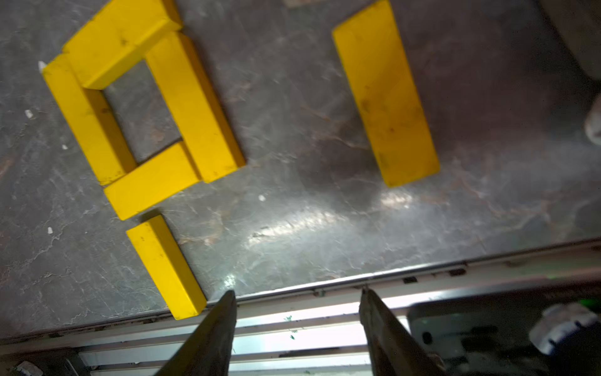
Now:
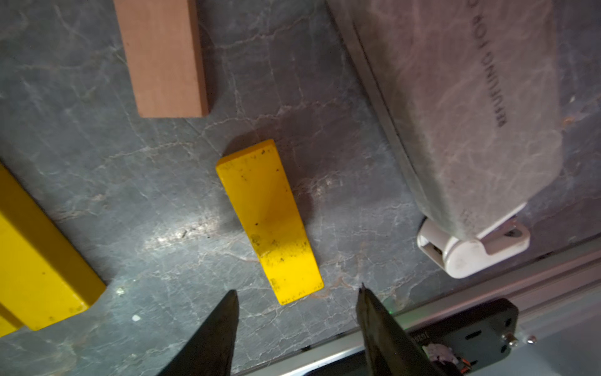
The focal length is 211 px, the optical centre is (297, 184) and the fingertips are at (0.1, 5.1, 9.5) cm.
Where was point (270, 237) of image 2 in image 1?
[381, 102]
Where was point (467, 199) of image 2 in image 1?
out of view
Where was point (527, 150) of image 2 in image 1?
out of view
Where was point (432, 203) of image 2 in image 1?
out of view
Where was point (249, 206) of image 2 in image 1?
[362, 68]
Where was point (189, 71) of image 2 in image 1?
out of view
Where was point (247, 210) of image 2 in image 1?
[359, 72]
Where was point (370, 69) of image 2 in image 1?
out of view
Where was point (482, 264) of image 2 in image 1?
out of view
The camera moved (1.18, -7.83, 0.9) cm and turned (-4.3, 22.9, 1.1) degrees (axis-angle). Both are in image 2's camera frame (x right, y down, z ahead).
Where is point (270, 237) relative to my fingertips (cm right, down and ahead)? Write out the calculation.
In image 1: (381, 102)
Lens distortion: small
With the camera's turn undone = (381, 102) rotated by (4.3, -22.9, -1.1) degrees = (292, 89)
Disparity in y = 89 - 237 = -148 px
Pixels from centre = 89 - 184 = -95 px
Depth = (focal length * move down - pixels from centre * move ahead) / disparity = (211 * (-7.83) - (-95) * 0.9) / (-148) = (-1652.13 - (-85.5)) / (-148) = -1566.63 / (-148) = 10.6 cm
Right of the camera = (x - centre x) * depth / focal length = (270 - 297) * 10.6 / 211 = -1.4 cm
Down from the camera = (y - centre y) * depth / focal length = (237 - 184) * 10.6 / 211 = 2.7 cm
Offset = (right, down, depth) - fingertips = (-1.4, 2.7, 10.6) - (0.1, 5.1, 9.5) = (-1.5, -2.4, 1.1) cm
Between the fingers? no
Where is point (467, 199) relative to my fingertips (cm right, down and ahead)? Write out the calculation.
In image 1: out of view, so can't triangulate
Depth: about 10.4 cm
Right of the camera = (x - centre x) * depth / focal length = (467 - 297) * 10.4 / 211 = 8.4 cm
Down from the camera = (y - centre y) * depth / focal length = (199 - 184) * 10.4 / 211 = 0.7 cm
Offset = (right, down, depth) - fingertips = (8.4, 0.7, 10.4) - (0.1, 5.1, 9.5) = (8.3, -4.4, 0.9) cm
Between the fingers? no
